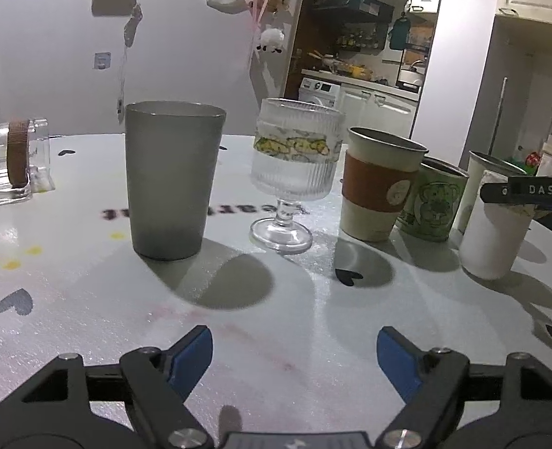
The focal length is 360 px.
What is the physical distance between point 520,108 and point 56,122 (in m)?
2.37

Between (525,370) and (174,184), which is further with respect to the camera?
(174,184)

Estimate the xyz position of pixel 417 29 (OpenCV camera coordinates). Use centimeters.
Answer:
(106.2, -151.8, 235.7)

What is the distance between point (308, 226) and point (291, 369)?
0.657ft

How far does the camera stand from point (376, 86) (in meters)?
2.36

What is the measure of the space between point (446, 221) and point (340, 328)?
0.741ft

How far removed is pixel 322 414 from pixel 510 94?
86.56 inches

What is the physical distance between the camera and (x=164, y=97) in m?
1.16

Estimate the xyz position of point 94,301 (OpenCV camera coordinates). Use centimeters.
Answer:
(-11.9, 4.8, 21.2)

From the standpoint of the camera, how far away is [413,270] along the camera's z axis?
32.0 centimetres

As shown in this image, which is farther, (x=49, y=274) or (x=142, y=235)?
(x=142, y=235)

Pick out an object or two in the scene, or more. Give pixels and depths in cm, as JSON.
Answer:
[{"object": "white table", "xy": [52, 331], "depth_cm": 17.9}]

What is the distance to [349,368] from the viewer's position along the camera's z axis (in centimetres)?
19.6

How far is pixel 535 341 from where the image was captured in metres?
0.24

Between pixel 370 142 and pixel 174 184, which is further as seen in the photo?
pixel 370 142

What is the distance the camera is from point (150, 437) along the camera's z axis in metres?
0.06

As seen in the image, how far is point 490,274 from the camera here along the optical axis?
30.7 cm

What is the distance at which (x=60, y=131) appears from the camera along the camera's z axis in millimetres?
1054
